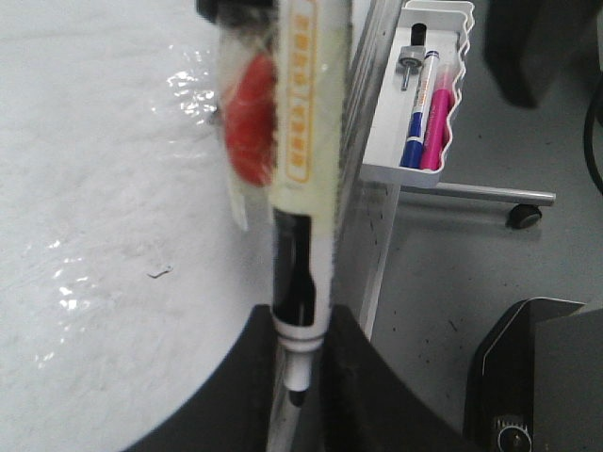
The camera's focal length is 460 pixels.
(1) distance camera the surface at (439, 322)
Report lengths in cm.
Solution: 98.8 centimetres.
(2) Identify the one closer to the camera: the castor at (523, 217) or the white tray at (419, 113).
Solution: The white tray.
(3) What is the distance between the camera and the surface at (299, 85) in cm?
Solution: 8.1 centimetres.
(4) What distance is the surface at (50, 90) from the camera at in cm?
Solution: 17.7 centimetres.
(5) farther from camera: the surface at (508, 415) or the surface at (515, 146)?
Solution: The surface at (515, 146).
(6) What distance separates the surface at (448, 206) from the camera in cm?
Solution: 111.3 centimetres.
